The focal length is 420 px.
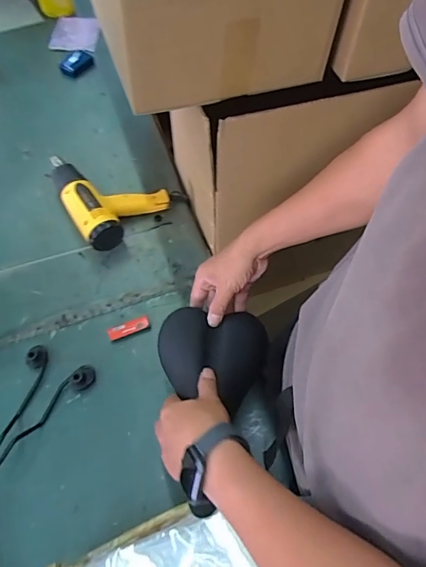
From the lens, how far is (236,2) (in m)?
0.49

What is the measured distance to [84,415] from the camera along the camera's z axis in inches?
28.69

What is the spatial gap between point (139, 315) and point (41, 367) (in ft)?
0.59

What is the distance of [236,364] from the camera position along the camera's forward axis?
2.001 feet

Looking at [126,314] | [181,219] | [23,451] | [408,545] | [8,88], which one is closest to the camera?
[408,545]

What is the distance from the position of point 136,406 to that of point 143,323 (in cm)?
13.9

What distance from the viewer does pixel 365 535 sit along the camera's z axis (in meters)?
0.36

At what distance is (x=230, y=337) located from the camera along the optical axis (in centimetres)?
62.4

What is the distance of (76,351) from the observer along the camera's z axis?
2.519 ft

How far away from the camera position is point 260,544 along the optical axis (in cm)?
37.9

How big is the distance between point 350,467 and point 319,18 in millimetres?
541

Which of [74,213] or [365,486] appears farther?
[74,213]

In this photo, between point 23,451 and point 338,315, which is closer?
point 338,315

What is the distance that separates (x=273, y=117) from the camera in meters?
0.60

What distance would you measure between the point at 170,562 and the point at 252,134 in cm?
58.3

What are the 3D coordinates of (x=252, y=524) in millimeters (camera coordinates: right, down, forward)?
(34, 205, 390)

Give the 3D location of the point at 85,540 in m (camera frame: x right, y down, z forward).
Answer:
(-0.175, 0.352, 0.640)

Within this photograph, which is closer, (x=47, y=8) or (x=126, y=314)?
(x=126, y=314)

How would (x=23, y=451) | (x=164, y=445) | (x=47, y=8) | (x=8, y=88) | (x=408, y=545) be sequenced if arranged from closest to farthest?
(x=408, y=545)
(x=164, y=445)
(x=23, y=451)
(x=8, y=88)
(x=47, y=8)

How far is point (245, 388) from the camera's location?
1.979 feet

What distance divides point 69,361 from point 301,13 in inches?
25.73

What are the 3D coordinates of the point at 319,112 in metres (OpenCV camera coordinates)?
(0.161, -0.262, 0.613)

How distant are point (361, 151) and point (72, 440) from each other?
60.9 cm
